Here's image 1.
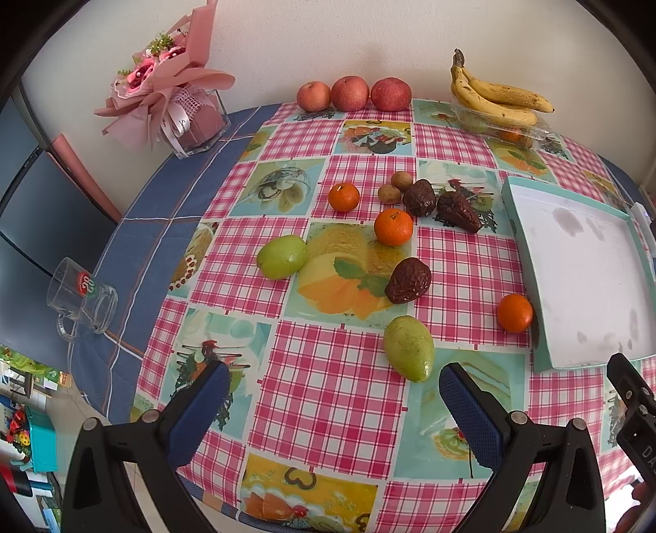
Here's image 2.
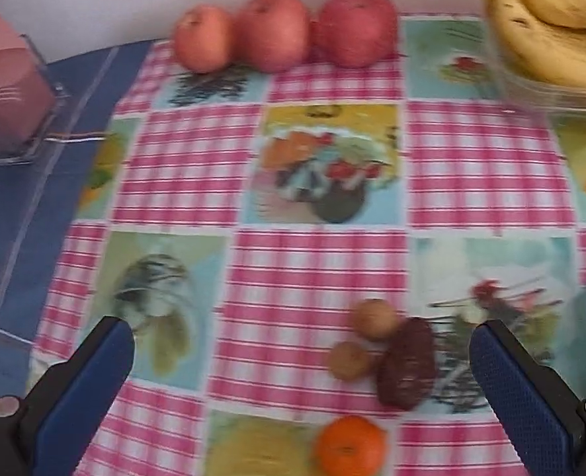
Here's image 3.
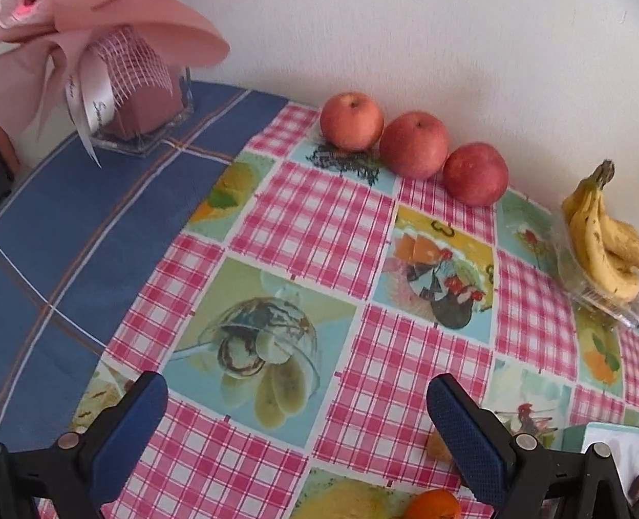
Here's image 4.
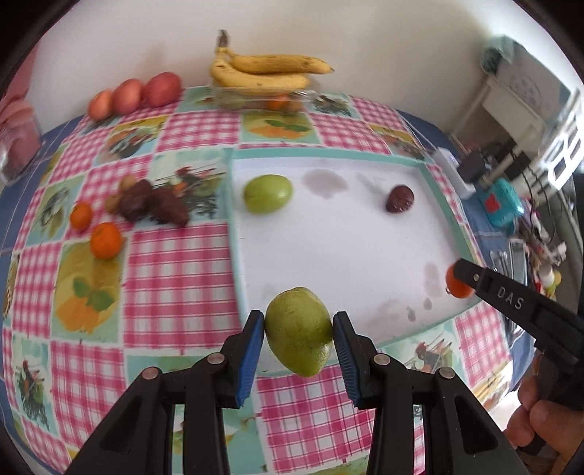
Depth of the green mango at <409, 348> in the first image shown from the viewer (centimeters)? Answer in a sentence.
The distance from the camera to the green mango at <409, 348> in the first image shown is 16.9 cm.
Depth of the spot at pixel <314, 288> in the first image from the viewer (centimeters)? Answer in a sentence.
In camera coordinates, the spot at pixel <314, 288> in the first image has a depth of 24.2 cm.
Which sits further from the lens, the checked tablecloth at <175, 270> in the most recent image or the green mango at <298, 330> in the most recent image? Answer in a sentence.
Between the green mango at <298, 330> in the most recent image and the checked tablecloth at <175, 270> in the most recent image, the greater distance from the camera belongs to the checked tablecloth.
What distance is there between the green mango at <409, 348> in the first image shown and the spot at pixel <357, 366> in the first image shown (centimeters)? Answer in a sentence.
In the real scene, the green mango at <409, 348> in the first image shown and the spot at pixel <357, 366> in the first image shown are separated by 5.3 cm, point to point.
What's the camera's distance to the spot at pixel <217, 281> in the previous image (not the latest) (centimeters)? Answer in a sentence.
Along the camera's viewing axis, the spot at pixel <217, 281> in the previous image (not the latest) is 23.6 cm out.
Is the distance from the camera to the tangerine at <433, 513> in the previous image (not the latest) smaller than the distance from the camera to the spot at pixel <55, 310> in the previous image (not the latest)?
Yep
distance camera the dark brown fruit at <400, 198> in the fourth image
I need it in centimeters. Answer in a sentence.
The dark brown fruit at <400, 198> in the fourth image has a depth from the camera of 24.7 cm.
